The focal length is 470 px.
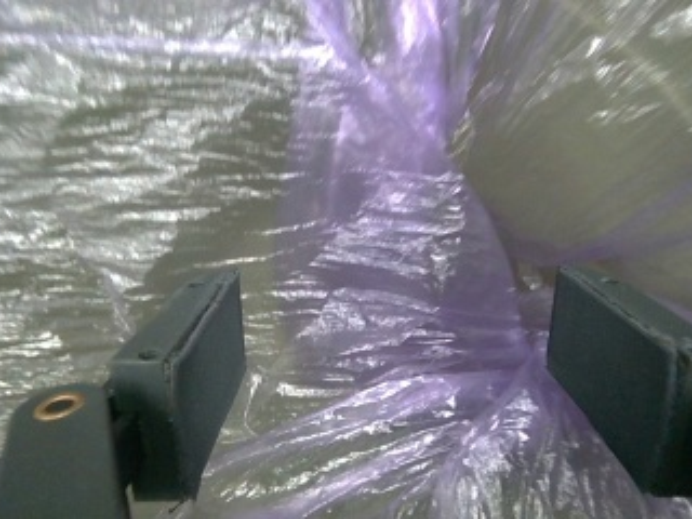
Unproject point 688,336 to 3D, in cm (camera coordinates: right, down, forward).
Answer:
(5.1, 1.2, 6.9)

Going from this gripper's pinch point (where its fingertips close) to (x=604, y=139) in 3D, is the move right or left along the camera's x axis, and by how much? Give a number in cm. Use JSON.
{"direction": "right", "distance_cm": 5.7}

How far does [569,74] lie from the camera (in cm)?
12.0

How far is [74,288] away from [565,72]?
239mm

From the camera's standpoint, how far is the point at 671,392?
2.60 inches

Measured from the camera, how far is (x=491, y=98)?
0.141 m

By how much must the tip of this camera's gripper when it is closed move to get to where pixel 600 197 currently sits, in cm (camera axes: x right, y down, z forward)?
(6.2, -2.6, 2.1)

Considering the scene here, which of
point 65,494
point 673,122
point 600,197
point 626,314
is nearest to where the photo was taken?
point 65,494

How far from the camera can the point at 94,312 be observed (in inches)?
9.54

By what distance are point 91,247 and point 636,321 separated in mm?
241

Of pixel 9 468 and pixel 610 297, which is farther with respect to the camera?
pixel 610 297

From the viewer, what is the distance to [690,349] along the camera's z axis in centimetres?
6.6

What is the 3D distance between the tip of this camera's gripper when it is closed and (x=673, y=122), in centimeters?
8.1

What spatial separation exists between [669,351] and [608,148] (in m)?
0.074

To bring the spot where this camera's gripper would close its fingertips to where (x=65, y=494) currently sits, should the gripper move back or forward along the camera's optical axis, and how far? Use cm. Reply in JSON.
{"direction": "back", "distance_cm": 6.3}

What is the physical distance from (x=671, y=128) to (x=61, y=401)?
139 mm

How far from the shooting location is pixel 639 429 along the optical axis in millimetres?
73

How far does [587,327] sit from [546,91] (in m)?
0.069

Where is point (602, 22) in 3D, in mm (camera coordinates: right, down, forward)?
(62, -58, 112)

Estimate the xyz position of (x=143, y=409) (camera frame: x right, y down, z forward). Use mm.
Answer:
(-29, 21, 66)

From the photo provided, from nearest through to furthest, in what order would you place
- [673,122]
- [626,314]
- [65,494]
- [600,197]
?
1. [65,494]
2. [626,314]
3. [673,122]
4. [600,197]

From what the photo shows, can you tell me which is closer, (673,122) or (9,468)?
(9,468)

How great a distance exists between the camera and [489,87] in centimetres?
14.0

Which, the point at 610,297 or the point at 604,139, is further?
the point at 604,139

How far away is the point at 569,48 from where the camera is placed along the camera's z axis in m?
0.119

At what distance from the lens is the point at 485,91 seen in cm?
14.2
